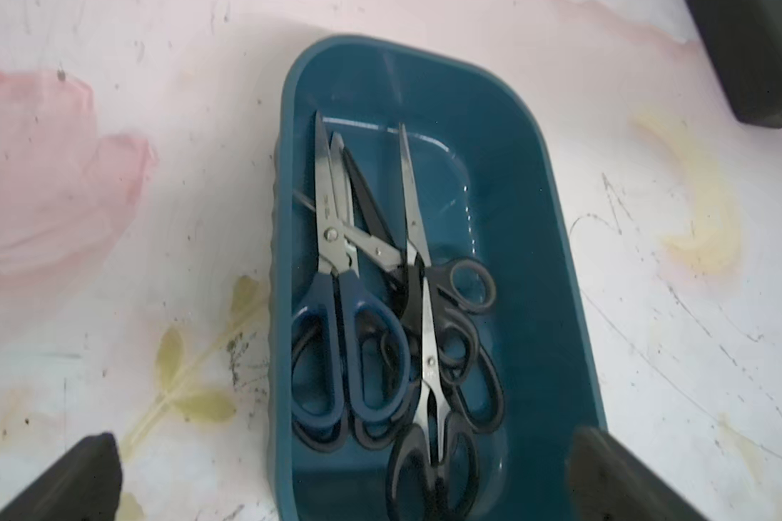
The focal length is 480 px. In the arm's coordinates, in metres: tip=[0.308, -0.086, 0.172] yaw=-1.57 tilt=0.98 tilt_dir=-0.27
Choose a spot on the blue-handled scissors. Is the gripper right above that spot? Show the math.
Blue-handled scissors: at (336, 300)
Going straight down, the gripper lands at: (222, 453)
Error right in the picture ≈ 0.052 m
Error up in the picture ≈ 0.071 m
Picture right, in the arm's axes = (cos(yaw), sin(yaw)) = (cos(-1.57), sin(-1.57)) = (0.001, -1.000)
Picture up, in the arm's axes = (-sin(yaw), cos(yaw)) = (1.000, 0.001)
Move = error right * picture right + error up * picture up = 0.052 * (0.001, -1.000) + 0.071 * (1.000, 0.001) = (0.071, -0.052) m
Goal = tip + move = (0.308, -0.086) + (0.071, -0.052) = (0.379, -0.138) m
Length of the move = sqrt(0.071^2 + (-0.052)^2) = 0.088 m
Lined up (within 0.02 m)? 0.088 >= 0.02, so no
